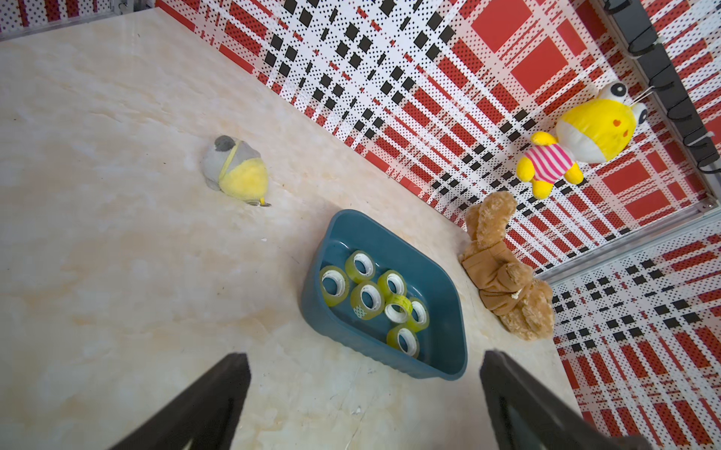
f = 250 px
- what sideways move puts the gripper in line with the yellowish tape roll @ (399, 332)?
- 5.1 centimeters to the right
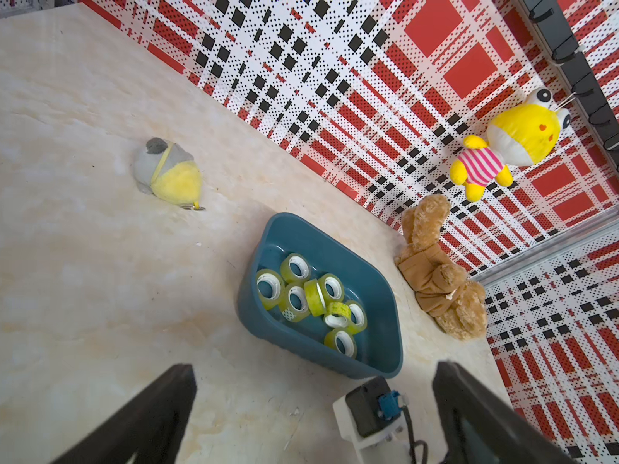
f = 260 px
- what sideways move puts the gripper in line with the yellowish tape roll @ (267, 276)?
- 6.3 centimeters to the left
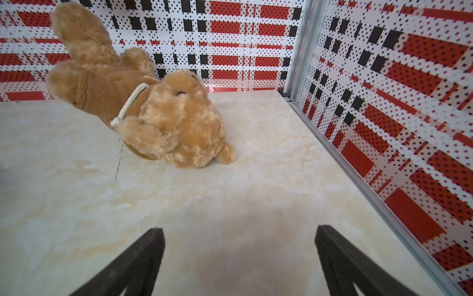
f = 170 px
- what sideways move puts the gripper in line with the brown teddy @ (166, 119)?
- 7.8 centimeters to the left
